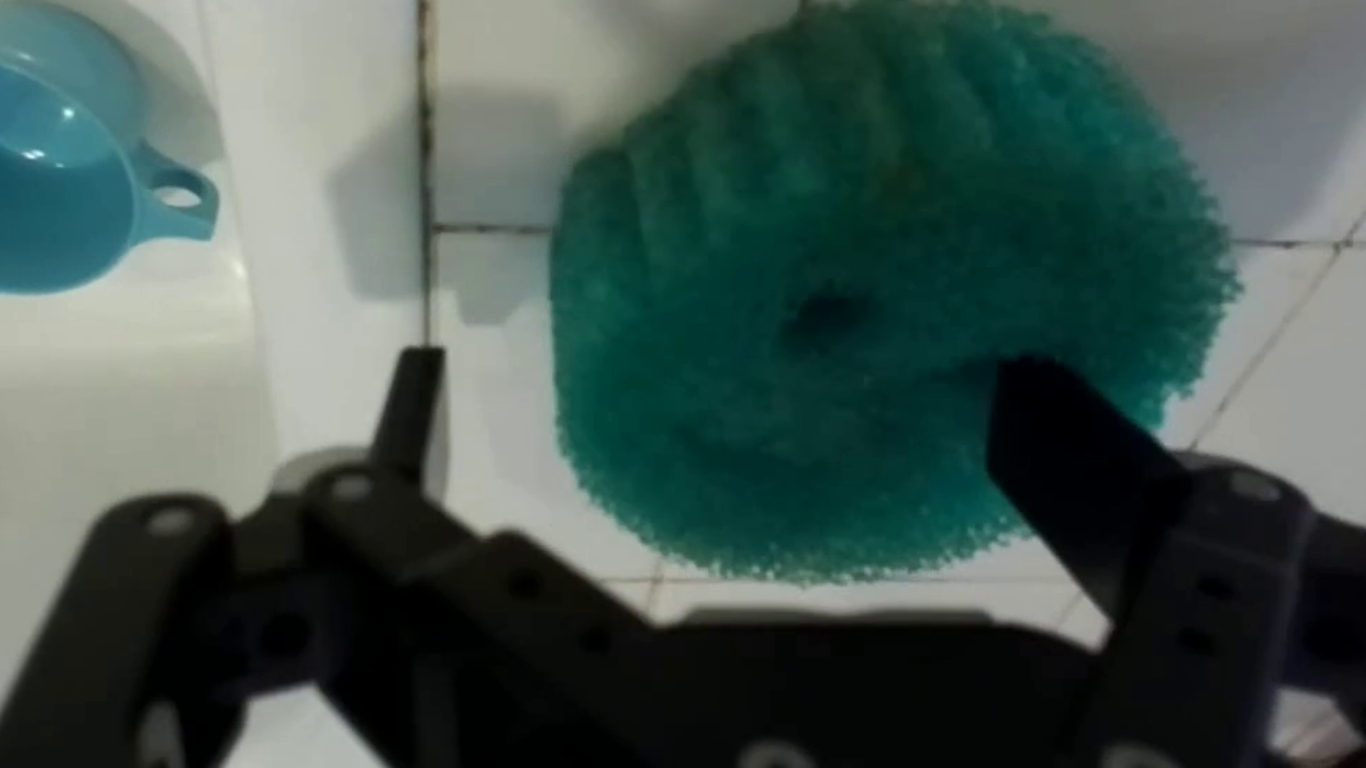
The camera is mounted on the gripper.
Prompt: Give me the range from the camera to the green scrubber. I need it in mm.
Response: 126 mm

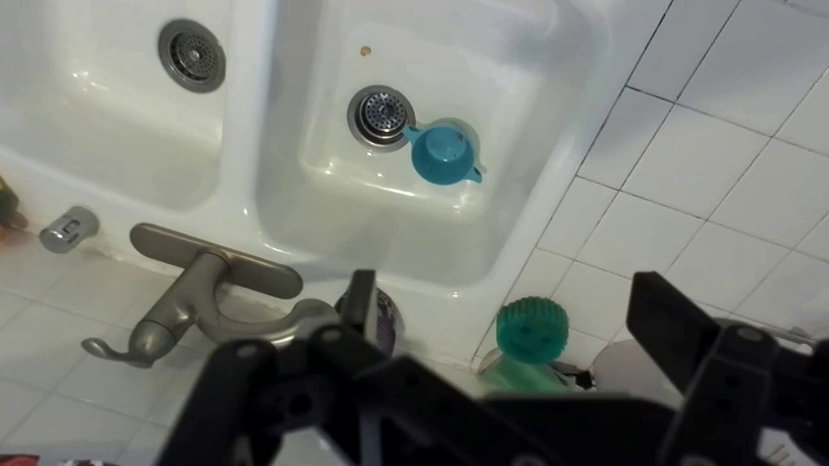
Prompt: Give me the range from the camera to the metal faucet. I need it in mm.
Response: 643 mm

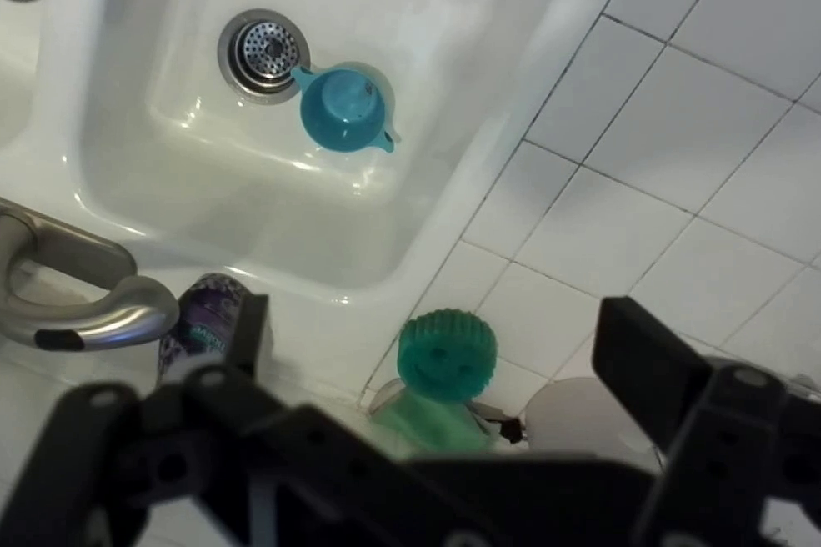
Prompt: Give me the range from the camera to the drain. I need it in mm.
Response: 712 mm

